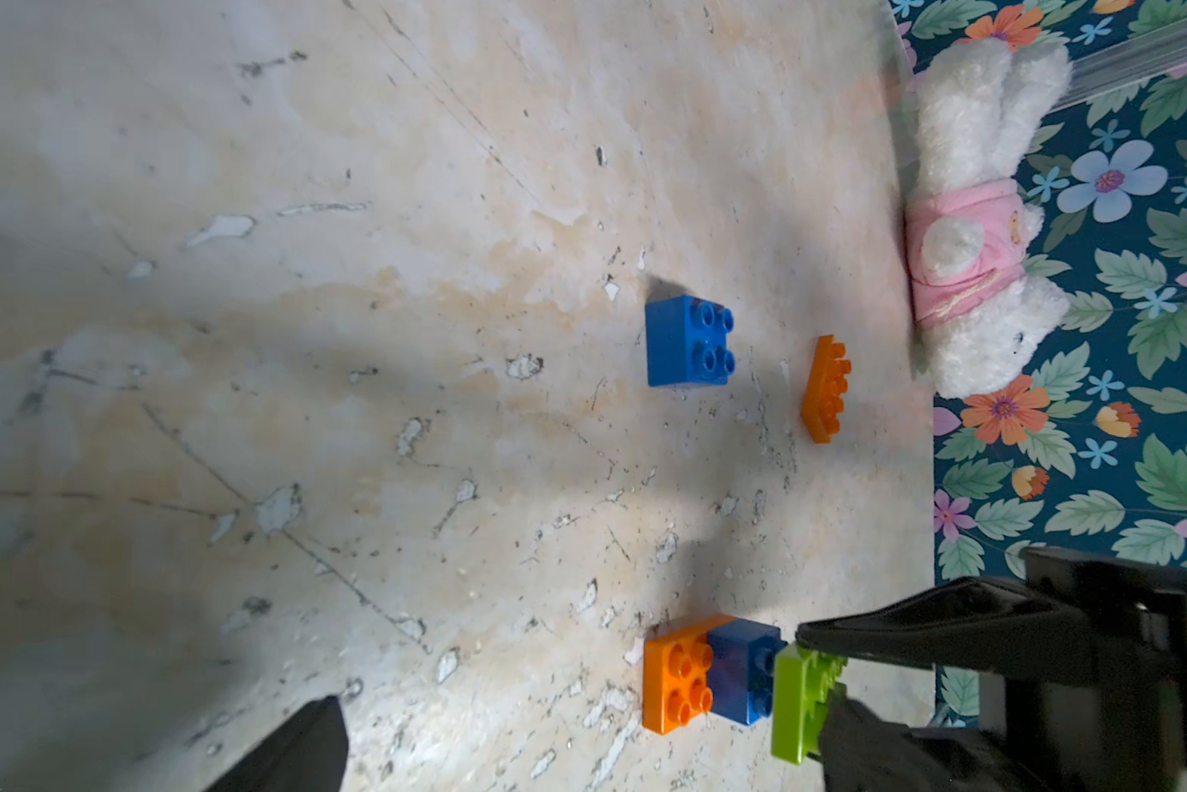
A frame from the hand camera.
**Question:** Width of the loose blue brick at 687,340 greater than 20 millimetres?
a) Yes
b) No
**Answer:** a

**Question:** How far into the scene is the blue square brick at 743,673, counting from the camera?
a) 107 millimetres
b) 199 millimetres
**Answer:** b

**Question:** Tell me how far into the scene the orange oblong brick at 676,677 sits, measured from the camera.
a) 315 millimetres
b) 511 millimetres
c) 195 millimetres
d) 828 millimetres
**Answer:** c

